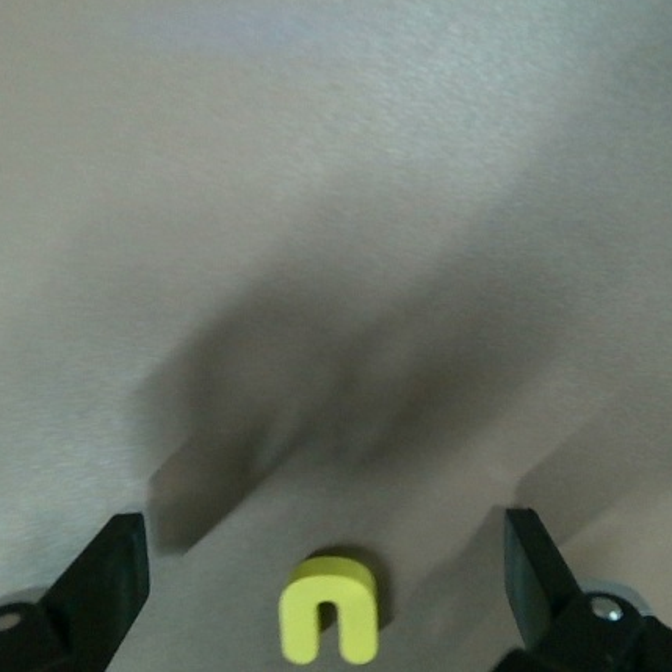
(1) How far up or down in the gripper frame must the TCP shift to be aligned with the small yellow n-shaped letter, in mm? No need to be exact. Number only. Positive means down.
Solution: 6
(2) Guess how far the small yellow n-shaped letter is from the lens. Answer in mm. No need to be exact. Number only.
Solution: 145
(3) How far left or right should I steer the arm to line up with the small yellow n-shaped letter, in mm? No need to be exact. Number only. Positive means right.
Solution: 4
